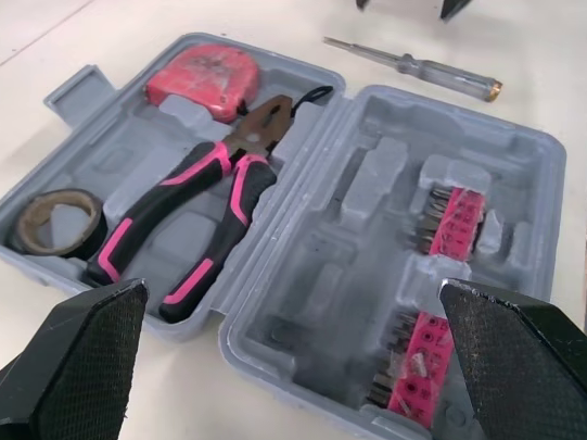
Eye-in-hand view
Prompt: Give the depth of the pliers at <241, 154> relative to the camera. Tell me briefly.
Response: Estimated at 23.9 cm.

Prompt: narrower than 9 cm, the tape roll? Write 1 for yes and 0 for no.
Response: 1

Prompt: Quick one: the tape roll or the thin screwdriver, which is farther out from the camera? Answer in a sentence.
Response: The thin screwdriver, it's more distant.

